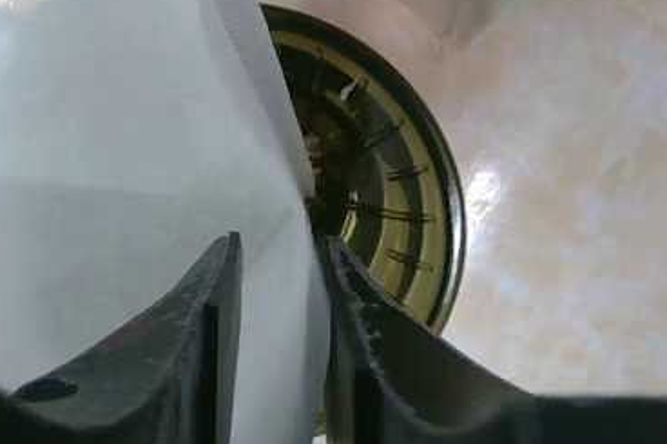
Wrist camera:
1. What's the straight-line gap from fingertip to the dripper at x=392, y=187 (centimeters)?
3.8 centimetres.
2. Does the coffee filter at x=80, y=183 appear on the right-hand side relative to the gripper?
No.
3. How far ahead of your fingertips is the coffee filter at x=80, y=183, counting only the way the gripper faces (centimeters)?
1.9 centimetres.
